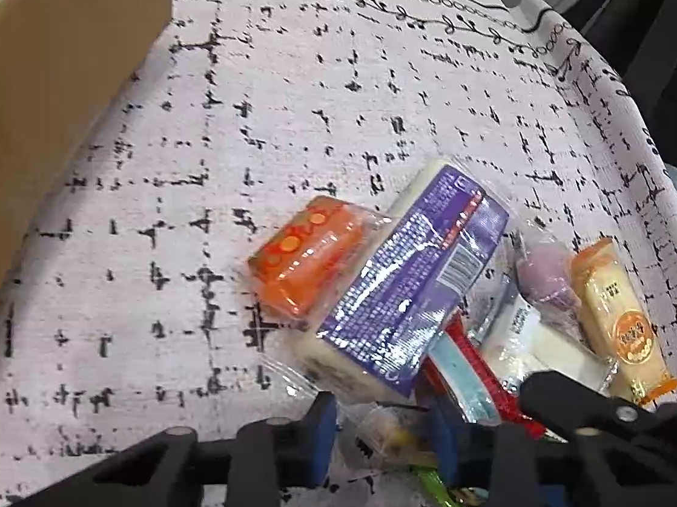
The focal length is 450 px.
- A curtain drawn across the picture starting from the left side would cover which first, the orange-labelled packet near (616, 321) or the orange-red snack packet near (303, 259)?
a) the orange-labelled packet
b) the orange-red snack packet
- b
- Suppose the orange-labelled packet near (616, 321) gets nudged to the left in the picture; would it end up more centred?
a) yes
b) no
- a
